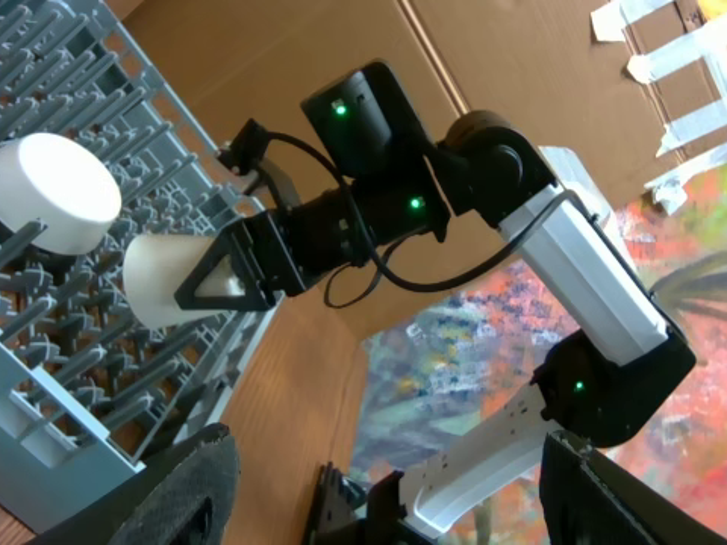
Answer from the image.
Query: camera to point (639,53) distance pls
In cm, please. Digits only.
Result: 85.1
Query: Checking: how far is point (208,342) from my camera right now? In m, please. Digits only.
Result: 0.619
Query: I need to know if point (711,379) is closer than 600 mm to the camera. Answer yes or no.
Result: No.
